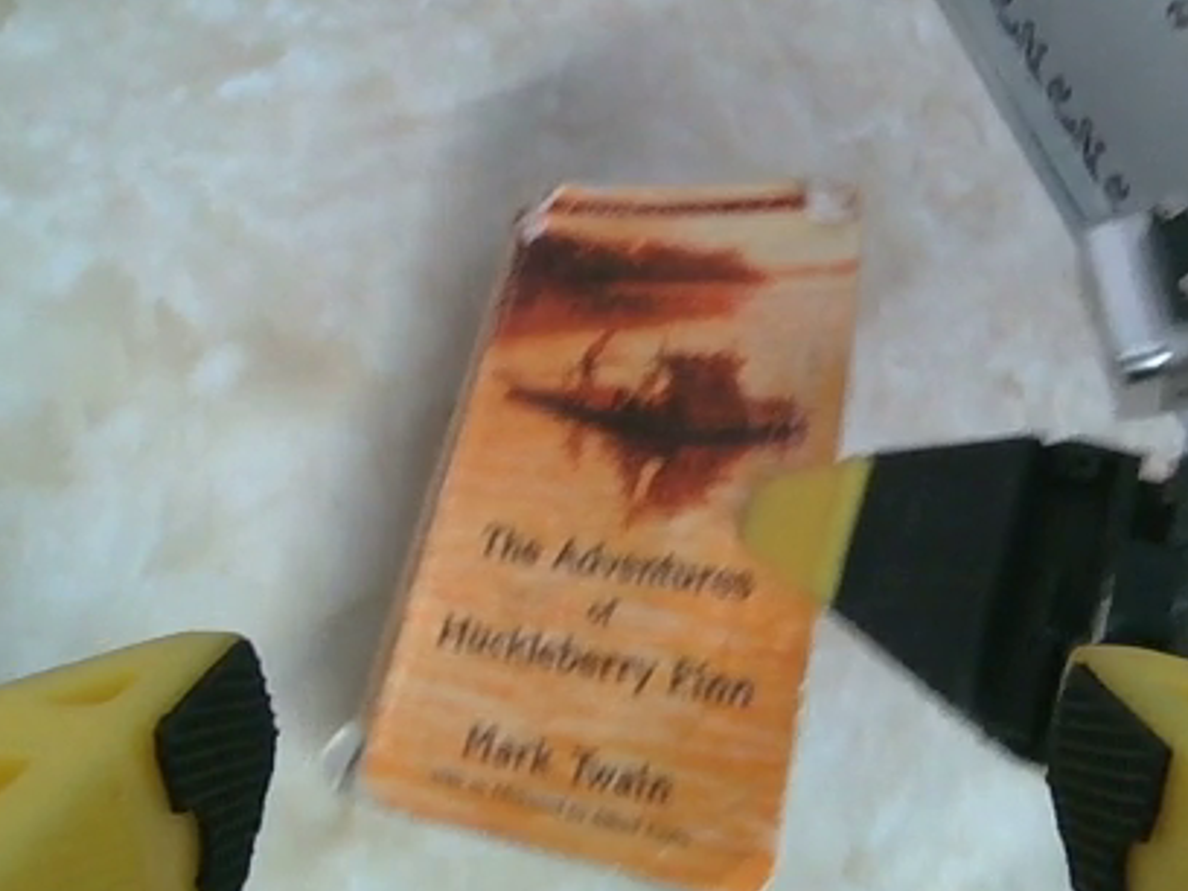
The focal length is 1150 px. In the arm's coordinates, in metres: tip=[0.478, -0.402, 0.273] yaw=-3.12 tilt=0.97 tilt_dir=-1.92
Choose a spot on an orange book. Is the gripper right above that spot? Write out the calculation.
Orange book: at (589, 679)
Where the gripper would land: (206, 758)
Gap right in the image: about 0.069 m
Gap up in the image: about 0.017 m
Image right, in the arm's axes = (cos(yaw), sin(yaw)) = (cos(-3.12), sin(-3.12)) = (-1.000, -0.022)
Image up, in the arm's axes = (-sin(yaw), cos(yaw)) = (0.022, -1.000)
Move = gap right * image right + gap up * image up = 0.069 * (-1.000, -0.022) + 0.017 * (0.022, -1.000) = (-0.069, -0.019) m
New position = tip + move = (0.478, -0.402) + (-0.069, -0.019) = (0.409, -0.421) m
Distance to move = sqrt((-0.069)^2 + (-0.019)^2) = 0.072 m
Lined up (within 0.02 m)? 0.072 >= 0.02, so no
